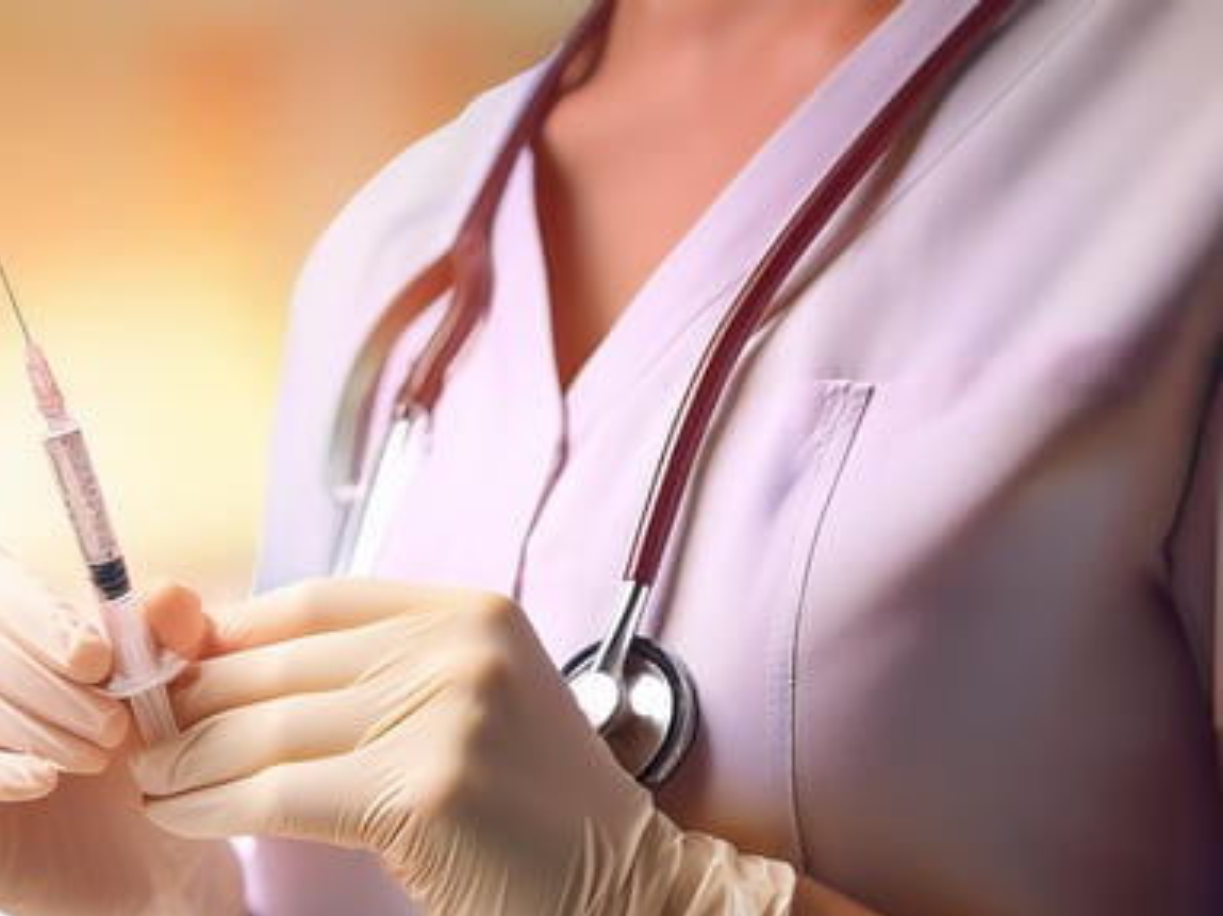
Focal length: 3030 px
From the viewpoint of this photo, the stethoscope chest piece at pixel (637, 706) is 90.9 cm away.
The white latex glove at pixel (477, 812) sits 86.0 cm from the camera.
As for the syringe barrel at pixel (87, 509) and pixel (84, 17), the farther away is pixel (84, 17).
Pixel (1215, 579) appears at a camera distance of 84.9 cm.
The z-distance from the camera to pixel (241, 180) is 127.6 cm.
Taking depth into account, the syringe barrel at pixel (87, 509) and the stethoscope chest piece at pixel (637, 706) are 17.5 cm apart.
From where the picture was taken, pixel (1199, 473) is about 85.5 cm away.
